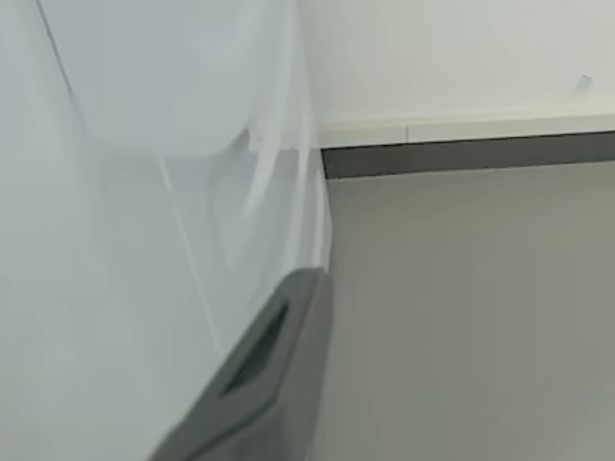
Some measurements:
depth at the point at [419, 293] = 0.80 m
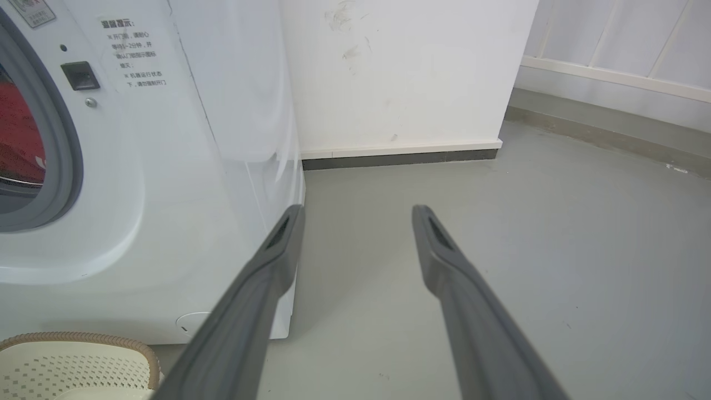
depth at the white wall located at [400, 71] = 0.80 m
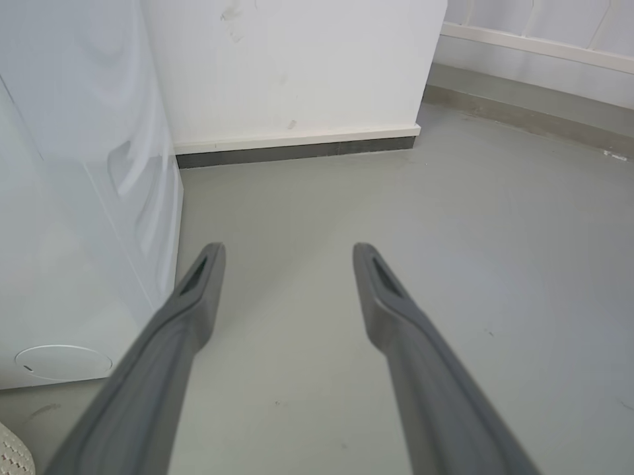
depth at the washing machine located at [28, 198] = 0.23 m
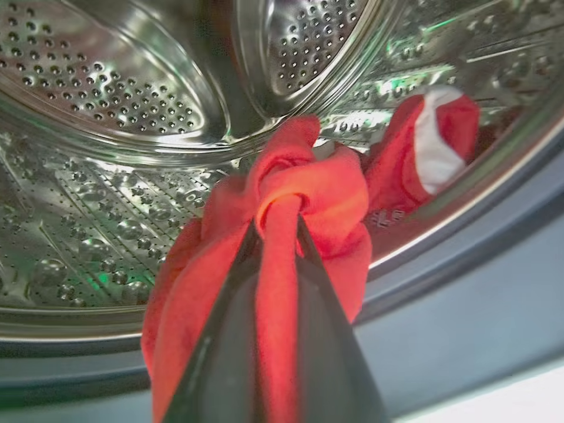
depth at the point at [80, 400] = 0.14 m
